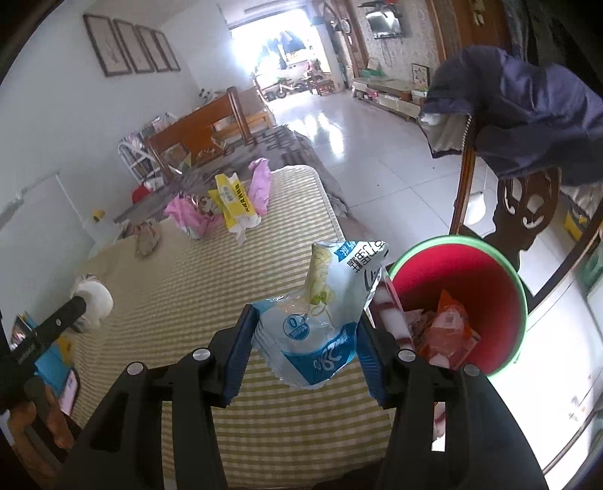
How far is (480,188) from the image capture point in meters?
1.250

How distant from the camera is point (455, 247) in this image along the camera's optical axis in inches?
13.03

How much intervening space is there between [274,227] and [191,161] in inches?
26.83

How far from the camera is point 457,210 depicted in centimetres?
53.2

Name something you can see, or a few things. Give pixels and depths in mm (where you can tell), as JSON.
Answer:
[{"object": "dark blue jacket", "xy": [528, 113]}, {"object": "red bin", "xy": [490, 271], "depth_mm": 297}]

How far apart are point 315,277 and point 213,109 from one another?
861 millimetres

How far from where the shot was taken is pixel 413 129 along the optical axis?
6.668 ft

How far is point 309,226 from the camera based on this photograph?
1.108ft

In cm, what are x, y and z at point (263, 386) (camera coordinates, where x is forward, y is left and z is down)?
(20.5, 3.9, 13.4)

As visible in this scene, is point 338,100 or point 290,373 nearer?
point 290,373

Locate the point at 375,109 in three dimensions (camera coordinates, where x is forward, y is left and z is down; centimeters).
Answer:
(270.4, -104.2, -204.9)

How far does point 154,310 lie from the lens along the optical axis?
0.327m

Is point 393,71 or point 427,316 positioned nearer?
point 427,316

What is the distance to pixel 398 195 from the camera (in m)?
1.453

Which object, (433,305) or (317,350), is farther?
(433,305)

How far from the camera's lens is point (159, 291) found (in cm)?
35.5

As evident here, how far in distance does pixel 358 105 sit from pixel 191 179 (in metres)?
3.346

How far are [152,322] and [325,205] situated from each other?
1.124 feet
